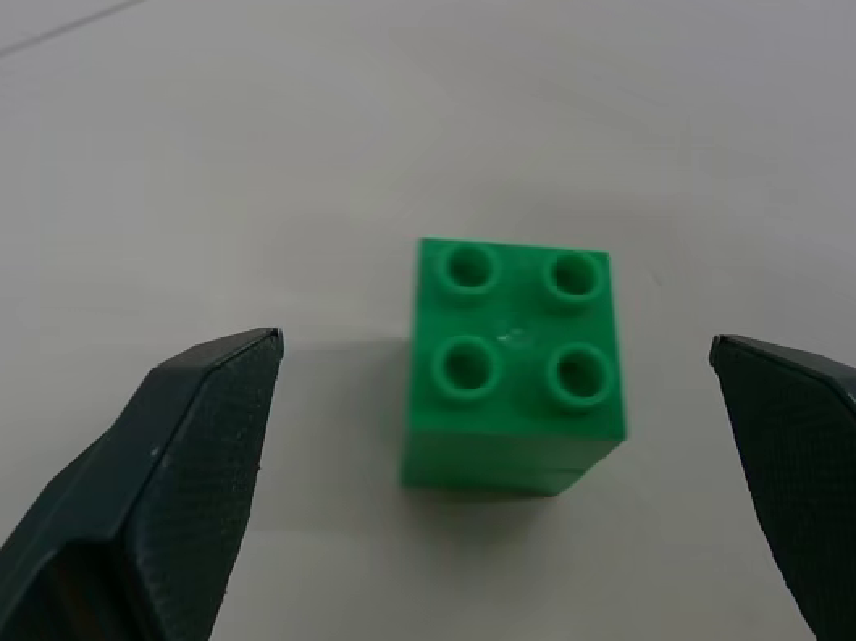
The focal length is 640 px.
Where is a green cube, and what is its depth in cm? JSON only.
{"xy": [516, 407], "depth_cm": 9.2}
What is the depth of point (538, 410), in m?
0.092
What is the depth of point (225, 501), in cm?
7.5
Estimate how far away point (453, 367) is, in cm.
9.7
